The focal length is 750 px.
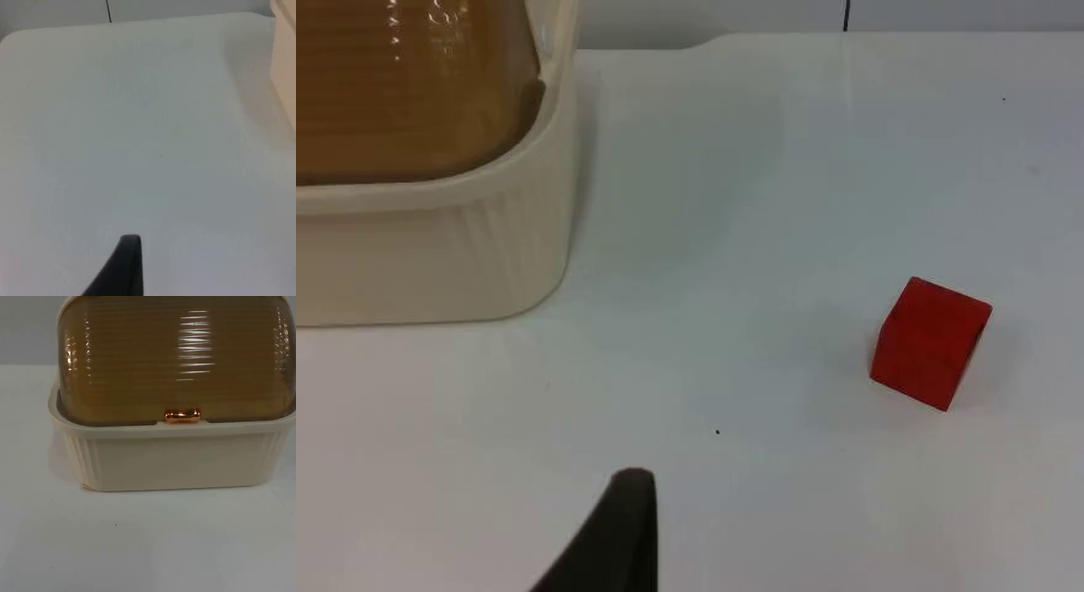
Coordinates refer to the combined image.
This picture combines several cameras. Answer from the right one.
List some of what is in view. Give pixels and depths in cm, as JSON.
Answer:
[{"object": "box", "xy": [433, 247], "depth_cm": 43.9}, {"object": "red block", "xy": [931, 341], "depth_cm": 41.9}]

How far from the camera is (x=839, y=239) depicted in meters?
0.544

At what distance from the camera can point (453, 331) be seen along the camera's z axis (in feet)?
1.650

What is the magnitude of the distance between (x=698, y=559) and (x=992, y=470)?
16.9 centimetres

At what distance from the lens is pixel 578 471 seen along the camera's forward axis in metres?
0.429

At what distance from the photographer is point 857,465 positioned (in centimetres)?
42.3

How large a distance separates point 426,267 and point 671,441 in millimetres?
181

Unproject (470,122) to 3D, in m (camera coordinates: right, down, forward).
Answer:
(-0.120, -0.107, 0.414)

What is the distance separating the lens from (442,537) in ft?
1.337

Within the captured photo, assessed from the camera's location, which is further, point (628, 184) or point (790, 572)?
point (628, 184)

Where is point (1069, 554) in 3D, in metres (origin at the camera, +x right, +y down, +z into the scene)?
(0.194, 0.120, 0.385)

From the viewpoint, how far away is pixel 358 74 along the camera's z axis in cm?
39.8

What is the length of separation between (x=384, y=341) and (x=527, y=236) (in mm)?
128

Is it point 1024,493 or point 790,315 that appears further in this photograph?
point 790,315

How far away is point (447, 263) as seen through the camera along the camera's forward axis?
0.453 metres

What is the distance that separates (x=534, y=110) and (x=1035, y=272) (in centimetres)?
34.6

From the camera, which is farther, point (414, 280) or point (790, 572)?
point (414, 280)

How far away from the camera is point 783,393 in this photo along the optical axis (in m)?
0.457
